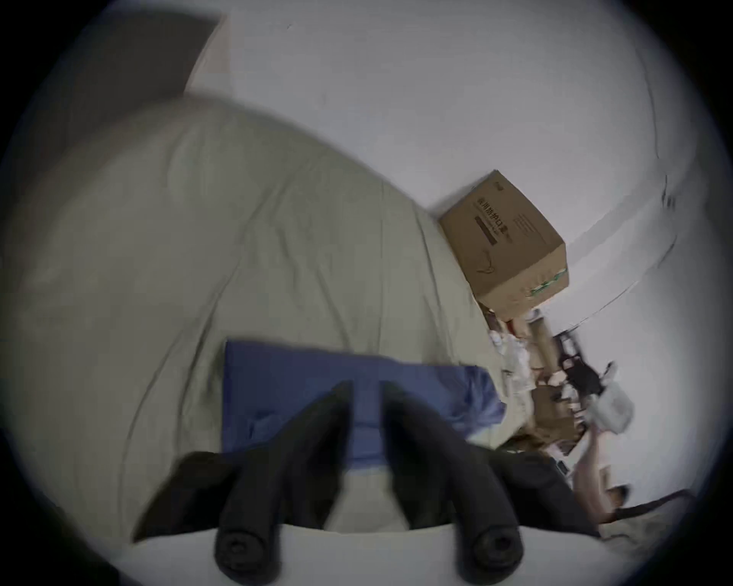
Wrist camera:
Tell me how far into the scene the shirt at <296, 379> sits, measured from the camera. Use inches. 8.5 in
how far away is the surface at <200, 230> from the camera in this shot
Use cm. 20.8 cm
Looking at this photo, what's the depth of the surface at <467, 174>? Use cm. 99.3 cm
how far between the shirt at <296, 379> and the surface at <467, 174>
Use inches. 49.1 in
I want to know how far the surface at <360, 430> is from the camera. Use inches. 9.5 in
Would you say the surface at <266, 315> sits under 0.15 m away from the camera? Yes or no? No
